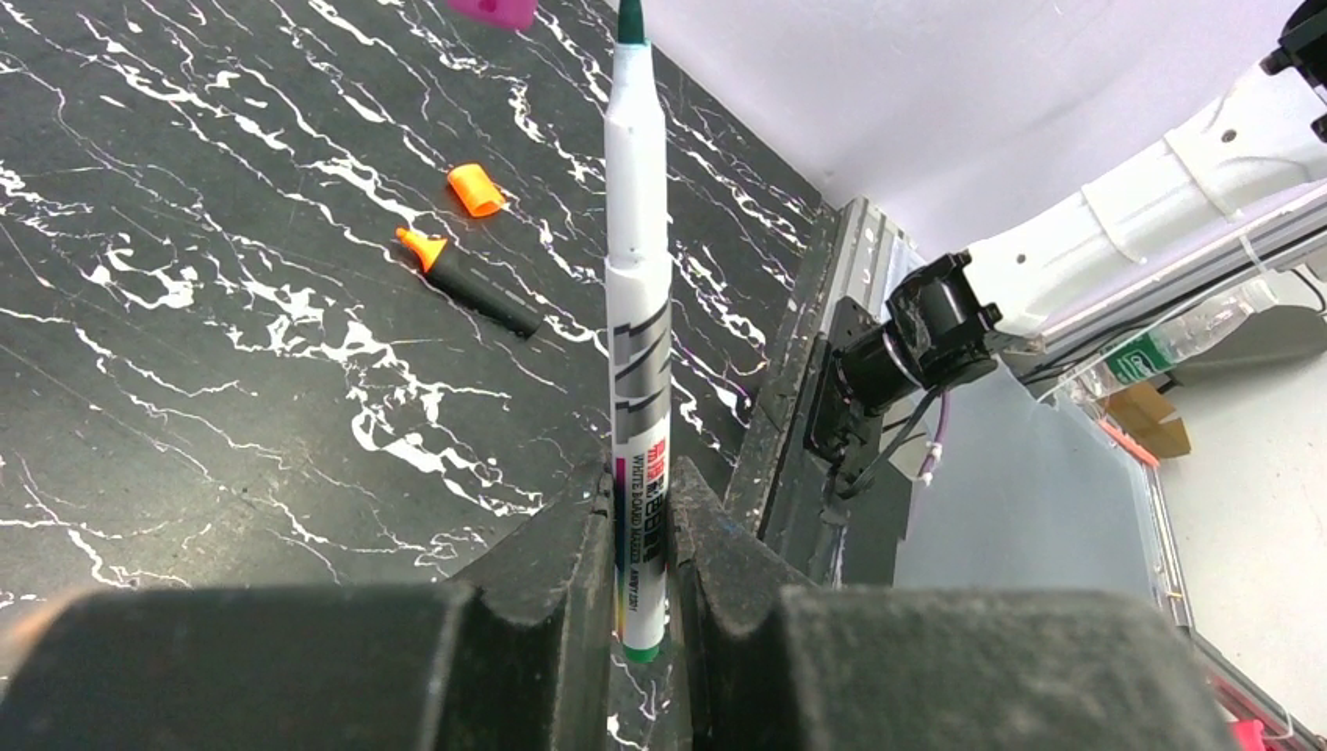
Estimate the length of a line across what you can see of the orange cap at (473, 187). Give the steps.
Actual span ≈ 3.6 cm
Edges: (458, 166), (492, 212)
Span in pixels = √((492 − 458)² + (212 − 166)²) = 57 px
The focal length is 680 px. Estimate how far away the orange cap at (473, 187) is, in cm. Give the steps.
Distance from the camera = focal length × actual span / span in pixels = 680 × 3.6 / 57 = 42.9 cm
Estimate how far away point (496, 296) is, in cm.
40.9
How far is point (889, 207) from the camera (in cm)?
77.5
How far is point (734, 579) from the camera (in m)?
0.079
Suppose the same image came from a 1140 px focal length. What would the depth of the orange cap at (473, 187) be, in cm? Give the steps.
Distance from the camera = focal length × actual span / span in pixels = 1140 × 3.6 / 57 = 72.0 cm
